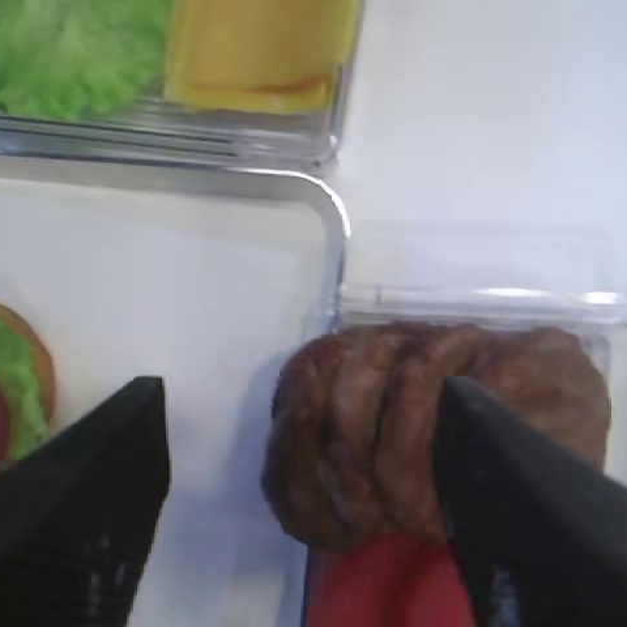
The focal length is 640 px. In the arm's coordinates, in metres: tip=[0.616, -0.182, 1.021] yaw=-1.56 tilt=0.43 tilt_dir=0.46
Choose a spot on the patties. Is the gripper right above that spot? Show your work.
Patties: pixel (405, 418)
Spot straight below the gripper: (360, 363)
Offset right in the picture ≈ 0.017 m
Offset up in the picture ≈ -0.018 m
Picture right, in the arm's axes = (cos(yaw), sin(yaw)) = (cos(-1.56), sin(-1.56)) = (0.011, -1.000)
Picture up, in the arm's axes = (-sin(yaw), cos(yaw)) = (1.000, 0.011)
Move = offset right · picture right + offset up · picture up = 0.017 · (0.011, -1.000) + (-0.018) · (1.000, 0.011) = (-0.018, -0.017) m
New position = tip + move = (0.616, -0.182) + (-0.018, -0.017) = (0.598, -0.199) m
Distance to move = √((-0.018)² + (-0.017)²) = 0.025 m
Lined up (within 0.02 m)? 0.025 ≥ 0.02, so no
